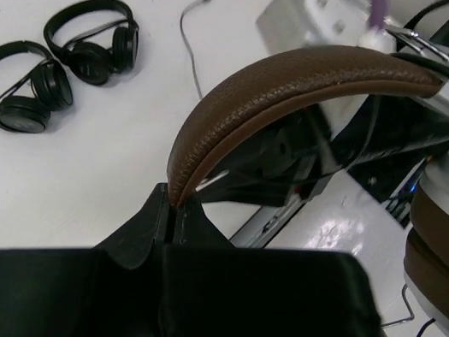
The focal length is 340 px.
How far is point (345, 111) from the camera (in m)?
0.20
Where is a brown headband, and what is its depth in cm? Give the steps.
Pixel: (285, 83)
Edge pixels: (170, 154), (392, 57)
Span in the image = √((392 − 170)² + (154 − 57)²) = 242 px
True span ≈ 7.4 cm
Distance = focal length × true span / span in the image = 340 × 7.4 / 242 = 10.4 cm
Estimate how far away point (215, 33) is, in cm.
60.3
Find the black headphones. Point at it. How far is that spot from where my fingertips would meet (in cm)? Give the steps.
Where the fingertips would meet: at (177, 193), depth ≈ 14.9 cm
Black headphones: at (92, 62), depth ≈ 49.7 cm
Ahead = object depth − fingertip depth = 49.7 − 14.9 = 34.8 cm
Right of the fingertips ≈ -13.9 cm
Down from the fingertips ≈ -15.4 cm
Straight-line distance = √(ahead² + right² + down²) = √(34.8² + (-13.9)² + (-15.4)²) = 40.5 cm
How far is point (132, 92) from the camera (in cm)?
54.5
